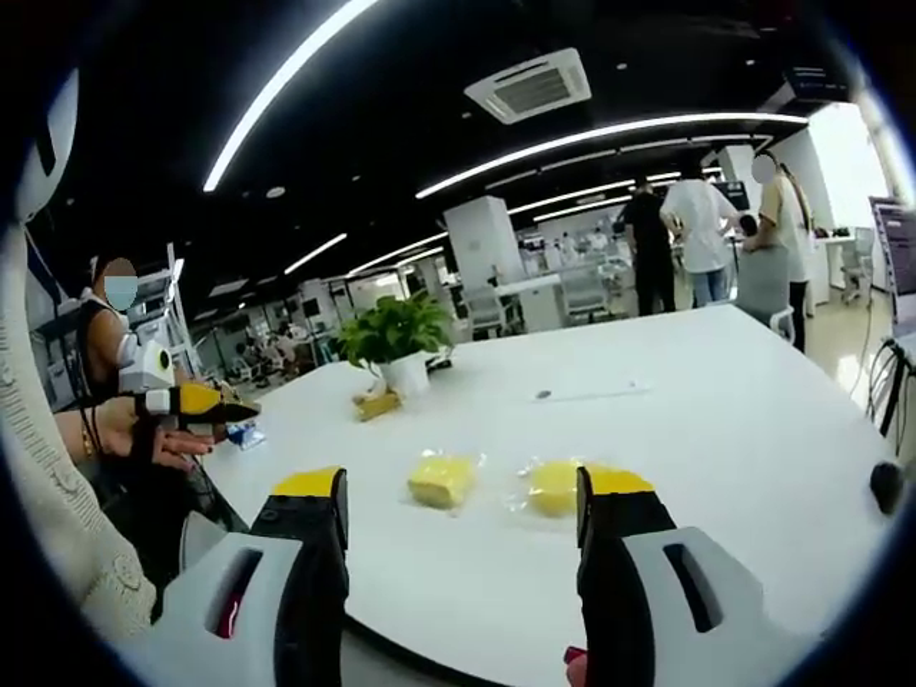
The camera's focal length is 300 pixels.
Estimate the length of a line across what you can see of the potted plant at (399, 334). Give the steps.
Real size ~ 27.7 cm
Opposite edges: (378, 368), (425, 295)
Size in the image = sqrt((425 - 378)**2 + (368 - 295)**2) = 87 px
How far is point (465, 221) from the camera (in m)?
5.481
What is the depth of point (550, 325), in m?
3.346
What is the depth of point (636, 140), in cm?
372.6
